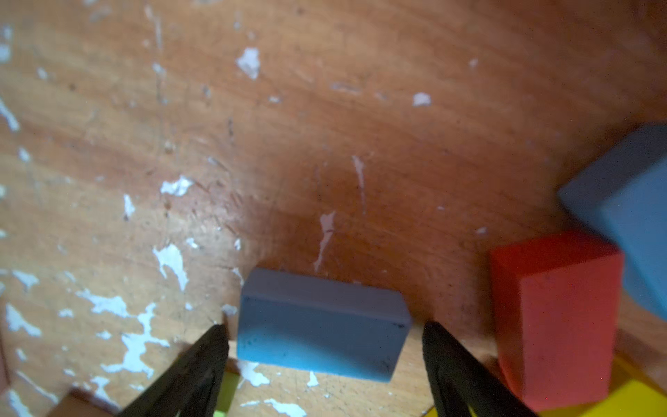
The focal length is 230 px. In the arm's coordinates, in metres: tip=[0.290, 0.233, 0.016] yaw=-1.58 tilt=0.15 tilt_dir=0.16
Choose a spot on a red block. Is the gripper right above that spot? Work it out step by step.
Red block: at (552, 318)
Where the gripper would land: (328, 336)
Error right in the picture ≈ 0.072 m
Error up in the picture ≈ 0.022 m
Picture right, in the arm's axes = (cos(yaw), sin(yaw)) = (cos(-1.58), sin(-1.58)) = (-0.009, -1.000)
Picture up, in the arm's axes = (-sin(yaw), cos(yaw)) = (1.000, -0.009)
Move = error right × picture right + error up × picture up = 0.072 × (-0.009, -1.000) + 0.022 × (1.000, -0.009) = (0.021, -0.072) m
Target = tip + move = (0.290, 0.233) + (0.021, -0.072) = (0.311, 0.161) m
Length of the move = √(0.021² + (-0.072)²) = 0.075 m
Lined up (within 0.02 m)? 0.075 ≥ 0.02, so no
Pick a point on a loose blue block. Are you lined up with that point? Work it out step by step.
Loose blue block: at (321, 325)
Where the gripper would land: (328, 336)
Error right in the picture ≈ -0.002 m
Error up in the picture ≈ 0.016 m
Picture right, in the arm's axes = (cos(yaw), sin(yaw)) = (cos(-1.58), sin(-1.58)) = (-0.009, -1.000)
Picture up, in the arm's axes = (-sin(yaw), cos(yaw)) = (1.000, -0.009)
Move = error right × picture right + error up × picture up = -0.002 × (-0.009, -1.000) + 0.016 × (1.000, -0.009) = (0.016, 0.002) m
Target = tip + move = (0.290, 0.233) + (0.016, 0.002) = (0.306, 0.235) m
Length of the move = √(0.016² + 0.002²) = 0.016 m
Lined up (within 0.02 m)? 0.016 < 0.02, so yes
